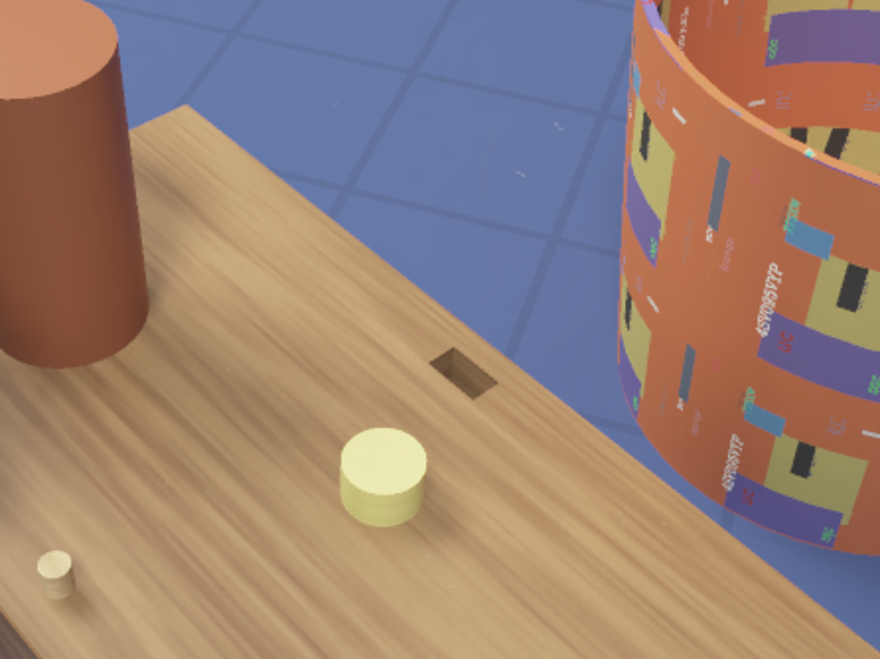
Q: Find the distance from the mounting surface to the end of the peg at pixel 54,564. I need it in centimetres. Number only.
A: 0.6
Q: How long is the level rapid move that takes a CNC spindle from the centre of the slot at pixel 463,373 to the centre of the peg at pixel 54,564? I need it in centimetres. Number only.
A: 9.2
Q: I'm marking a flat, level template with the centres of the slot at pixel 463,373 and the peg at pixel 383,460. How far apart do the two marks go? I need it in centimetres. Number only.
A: 3.6
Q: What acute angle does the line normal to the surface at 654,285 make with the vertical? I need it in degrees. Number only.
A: 84
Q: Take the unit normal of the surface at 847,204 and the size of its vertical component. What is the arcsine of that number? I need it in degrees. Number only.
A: 4
